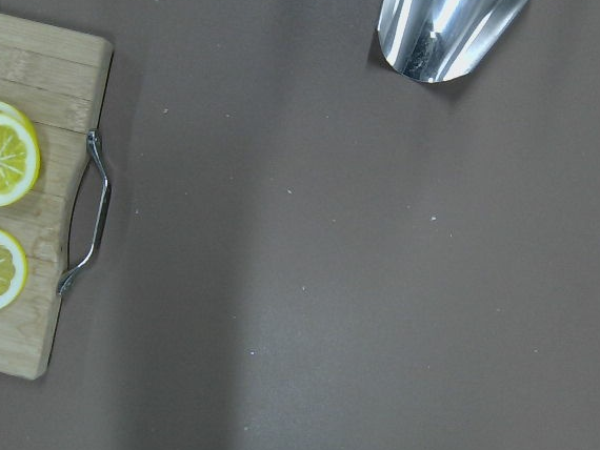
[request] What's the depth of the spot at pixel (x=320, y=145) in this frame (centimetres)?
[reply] I'd estimate 34.0 cm.
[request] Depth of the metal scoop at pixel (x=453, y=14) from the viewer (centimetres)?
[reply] About 31.0 cm from the camera.
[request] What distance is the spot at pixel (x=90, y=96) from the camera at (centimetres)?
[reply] It's roughly 32.2 cm from the lens.
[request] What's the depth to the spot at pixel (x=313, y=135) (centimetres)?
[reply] Roughly 34.0 cm from the viewpoint.
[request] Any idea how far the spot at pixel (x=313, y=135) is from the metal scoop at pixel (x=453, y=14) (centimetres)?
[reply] They're about 11.8 cm apart.
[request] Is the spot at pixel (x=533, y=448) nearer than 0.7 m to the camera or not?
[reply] Yes
